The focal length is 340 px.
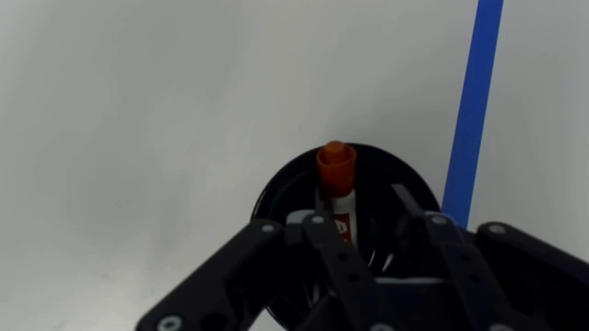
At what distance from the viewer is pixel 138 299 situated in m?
0.23

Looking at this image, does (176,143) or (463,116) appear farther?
(463,116)

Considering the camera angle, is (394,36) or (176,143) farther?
(394,36)

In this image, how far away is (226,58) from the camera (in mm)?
272

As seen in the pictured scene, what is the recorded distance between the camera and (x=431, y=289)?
9.4 centimetres

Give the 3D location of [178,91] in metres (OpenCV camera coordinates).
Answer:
(-0.092, -0.059, 0.264)

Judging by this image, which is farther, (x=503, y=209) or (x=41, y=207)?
(x=503, y=209)

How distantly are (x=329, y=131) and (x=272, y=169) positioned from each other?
0.06 metres

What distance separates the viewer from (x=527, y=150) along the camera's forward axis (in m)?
0.28

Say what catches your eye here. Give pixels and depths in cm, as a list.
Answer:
- marker (338, 179): 15.9 cm

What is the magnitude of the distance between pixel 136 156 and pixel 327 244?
198 millimetres

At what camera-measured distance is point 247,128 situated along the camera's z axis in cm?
26.4

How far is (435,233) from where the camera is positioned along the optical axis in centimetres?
11.8

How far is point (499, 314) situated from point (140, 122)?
0.832 ft

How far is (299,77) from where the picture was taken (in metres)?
0.28

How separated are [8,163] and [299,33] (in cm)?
23.9

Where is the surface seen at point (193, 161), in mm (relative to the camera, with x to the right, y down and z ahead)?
(-78, -4, 256)

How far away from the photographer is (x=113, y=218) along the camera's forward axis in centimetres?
24.3
